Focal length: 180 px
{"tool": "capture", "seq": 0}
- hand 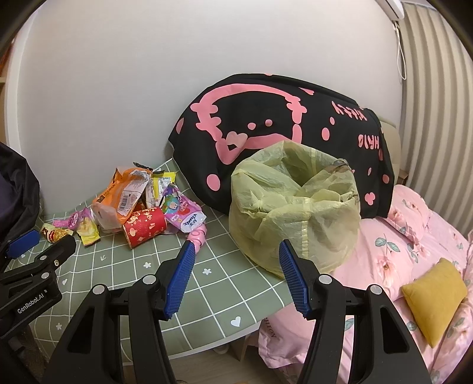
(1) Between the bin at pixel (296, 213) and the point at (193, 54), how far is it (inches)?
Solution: 18.9 inches.
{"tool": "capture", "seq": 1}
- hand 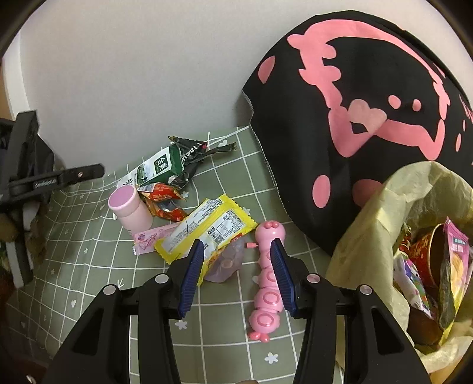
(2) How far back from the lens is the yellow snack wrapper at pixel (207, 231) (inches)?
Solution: 8.8 inches.
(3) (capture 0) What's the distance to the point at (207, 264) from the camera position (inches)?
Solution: 11.5 inches.
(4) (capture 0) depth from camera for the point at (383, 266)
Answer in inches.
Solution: 16.1 inches.
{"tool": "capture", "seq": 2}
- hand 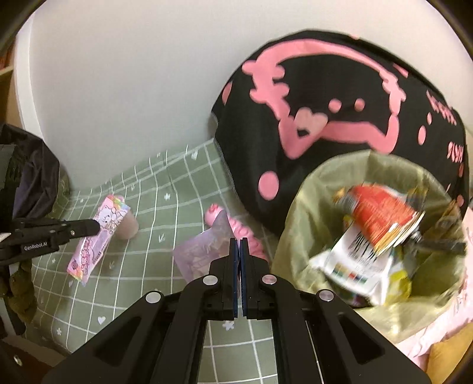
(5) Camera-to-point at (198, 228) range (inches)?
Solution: 12.0 inches.
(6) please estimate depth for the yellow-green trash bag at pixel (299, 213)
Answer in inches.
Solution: 6.3 inches.
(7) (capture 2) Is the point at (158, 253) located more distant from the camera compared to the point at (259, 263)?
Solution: Yes.
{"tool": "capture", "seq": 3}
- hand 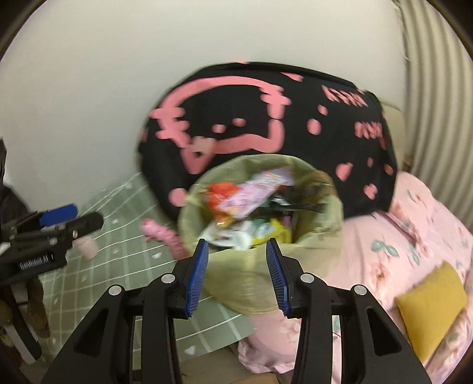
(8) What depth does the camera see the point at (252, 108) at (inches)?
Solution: 14.5 inches.
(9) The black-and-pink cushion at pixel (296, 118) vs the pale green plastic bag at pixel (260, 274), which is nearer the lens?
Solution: The pale green plastic bag.
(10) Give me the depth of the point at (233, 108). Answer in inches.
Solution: 14.2 inches.
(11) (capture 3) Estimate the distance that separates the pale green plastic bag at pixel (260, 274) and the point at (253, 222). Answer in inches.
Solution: 3.0 inches.
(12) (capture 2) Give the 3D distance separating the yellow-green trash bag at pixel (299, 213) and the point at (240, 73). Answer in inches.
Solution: 9.5 inches.
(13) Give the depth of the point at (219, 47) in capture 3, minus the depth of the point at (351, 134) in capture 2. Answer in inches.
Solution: 4.6 inches.
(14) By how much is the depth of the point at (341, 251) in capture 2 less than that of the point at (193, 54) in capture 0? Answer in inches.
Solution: 9.3 inches.
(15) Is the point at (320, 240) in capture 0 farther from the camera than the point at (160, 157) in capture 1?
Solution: No.
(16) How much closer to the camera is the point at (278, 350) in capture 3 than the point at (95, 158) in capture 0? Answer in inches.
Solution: 3.7 inches.
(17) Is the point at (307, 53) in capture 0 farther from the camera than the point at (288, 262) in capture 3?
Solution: Yes.
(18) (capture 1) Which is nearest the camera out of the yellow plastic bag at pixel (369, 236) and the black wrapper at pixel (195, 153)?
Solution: The yellow plastic bag.
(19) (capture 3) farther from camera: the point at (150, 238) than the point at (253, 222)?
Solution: Yes.
